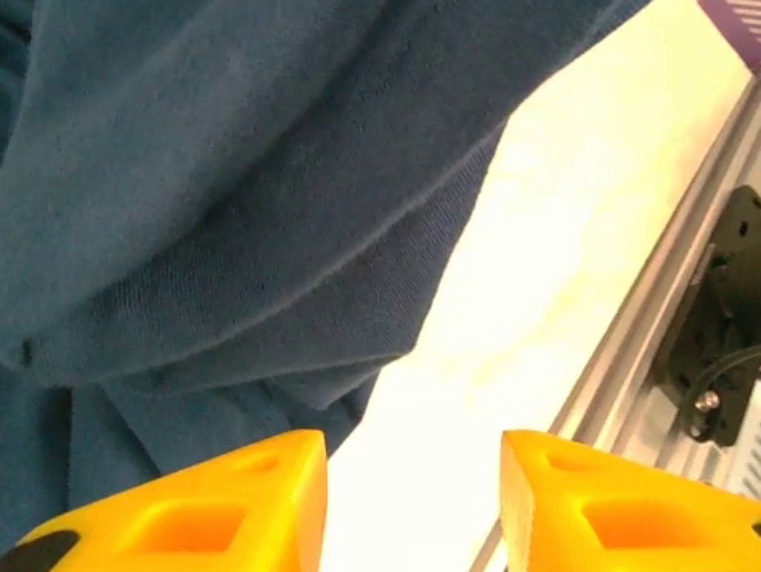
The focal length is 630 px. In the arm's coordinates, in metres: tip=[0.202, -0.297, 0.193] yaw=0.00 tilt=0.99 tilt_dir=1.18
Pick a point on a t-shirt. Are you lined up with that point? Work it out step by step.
T-shirt: pixel (256, 77)
Where the gripper would land if lowered vertically: (172, 494)
Offset right in the image ≈ -0.033 m (measured parallel to the ground, though from here the point appears right of the landing spot)
Offset up in the image ≈ 0.046 m
Image right, in the arm's axes = (cos(yaw), sin(yaw)) = (cos(0.00), sin(0.00)) = (1.000, 0.000)
Image up, in the arm's axes = (-sin(yaw), cos(yaw)) = (0.000, 1.000)
Move = offset right × image right + offset up × image up = -0.033 × (1.000, 0.000) + 0.046 × (0.000, 1.000) = (-0.033, 0.046) m
Target = tip + move = (0.202, -0.297) + (-0.033, 0.046) = (0.169, -0.251) m
Distance to move = √((-0.033)² + 0.046²) = 0.057 m
Lined up (within 0.02 m)? 0.057 ≥ 0.02, so no
